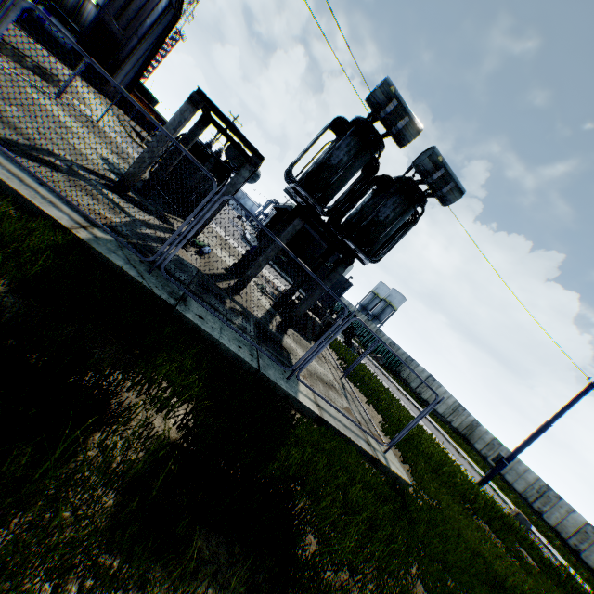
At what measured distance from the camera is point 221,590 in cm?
238

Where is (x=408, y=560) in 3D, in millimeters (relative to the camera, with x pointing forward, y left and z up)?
(4727, -1780, -4187)

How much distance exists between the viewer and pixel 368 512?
189 inches

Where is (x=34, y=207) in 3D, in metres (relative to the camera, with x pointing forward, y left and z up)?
(4.56, 4.02, 1.37)

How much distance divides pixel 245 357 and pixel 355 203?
22.7ft

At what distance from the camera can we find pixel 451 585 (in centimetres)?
500

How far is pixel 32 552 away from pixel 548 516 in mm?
44851

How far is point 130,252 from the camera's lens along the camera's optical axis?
5.79m

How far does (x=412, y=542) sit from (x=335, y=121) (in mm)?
10857

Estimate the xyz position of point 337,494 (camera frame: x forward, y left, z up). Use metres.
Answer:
(4.57, -0.62, -3.03)

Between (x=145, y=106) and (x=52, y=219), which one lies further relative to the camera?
(x=145, y=106)

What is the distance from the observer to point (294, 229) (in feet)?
31.4

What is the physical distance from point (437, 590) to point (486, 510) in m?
6.43

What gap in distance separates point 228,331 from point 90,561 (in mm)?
4651

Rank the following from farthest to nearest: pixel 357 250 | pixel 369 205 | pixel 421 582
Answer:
1. pixel 369 205
2. pixel 357 250
3. pixel 421 582

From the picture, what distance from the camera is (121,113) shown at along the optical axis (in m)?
28.7

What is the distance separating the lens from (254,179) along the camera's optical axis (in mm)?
13117

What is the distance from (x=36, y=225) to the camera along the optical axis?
4.05 metres

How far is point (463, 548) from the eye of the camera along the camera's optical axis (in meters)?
6.47

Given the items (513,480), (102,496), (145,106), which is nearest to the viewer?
(102,496)

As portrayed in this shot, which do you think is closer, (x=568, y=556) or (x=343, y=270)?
(x=343, y=270)

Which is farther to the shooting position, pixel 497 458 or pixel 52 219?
pixel 497 458

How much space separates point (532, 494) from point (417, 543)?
39622 mm
